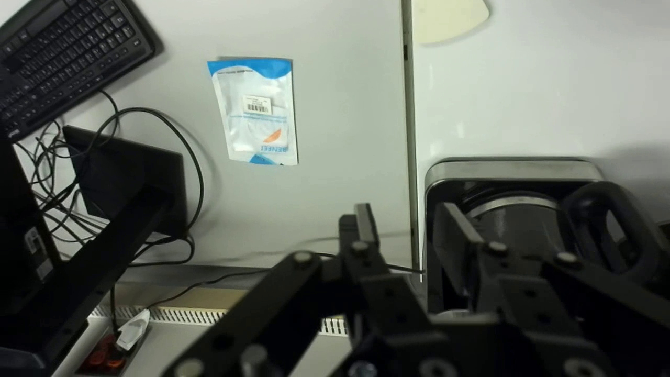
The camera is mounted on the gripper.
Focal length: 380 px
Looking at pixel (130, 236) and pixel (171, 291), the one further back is pixel (171, 291).
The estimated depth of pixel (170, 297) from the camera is 33.4 inches.
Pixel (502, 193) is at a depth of 17.5 inches.
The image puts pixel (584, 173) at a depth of 17.2 inches.
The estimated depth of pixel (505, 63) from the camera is 16.6 inches.
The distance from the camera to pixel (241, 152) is 28.7 inches.
